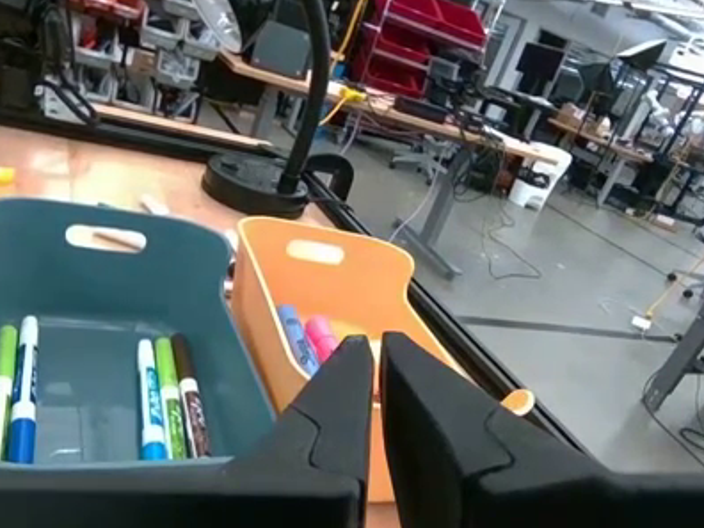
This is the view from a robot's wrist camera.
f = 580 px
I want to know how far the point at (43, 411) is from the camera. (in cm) 28.4 cm
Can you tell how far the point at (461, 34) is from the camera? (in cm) 365.8 cm
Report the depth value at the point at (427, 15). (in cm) 355.5 cm
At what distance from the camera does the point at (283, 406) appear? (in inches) 11.0 in
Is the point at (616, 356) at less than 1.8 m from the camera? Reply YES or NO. NO
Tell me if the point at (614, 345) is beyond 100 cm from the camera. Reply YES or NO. YES
